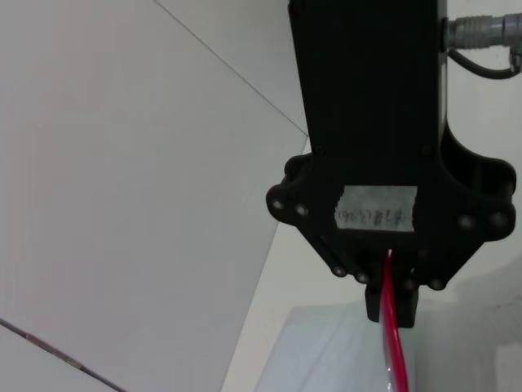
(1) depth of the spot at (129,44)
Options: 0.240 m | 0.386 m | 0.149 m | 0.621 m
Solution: 0.621 m
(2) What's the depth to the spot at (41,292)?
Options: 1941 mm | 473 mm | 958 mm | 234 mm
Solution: 473 mm
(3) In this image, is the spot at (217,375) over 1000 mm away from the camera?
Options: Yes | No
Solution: No
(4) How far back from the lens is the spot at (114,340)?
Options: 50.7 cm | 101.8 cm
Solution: 50.7 cm
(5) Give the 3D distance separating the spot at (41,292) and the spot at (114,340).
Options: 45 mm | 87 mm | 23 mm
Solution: 87 mm
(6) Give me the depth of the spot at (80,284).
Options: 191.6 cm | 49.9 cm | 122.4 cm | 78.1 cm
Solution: 49.9 cm
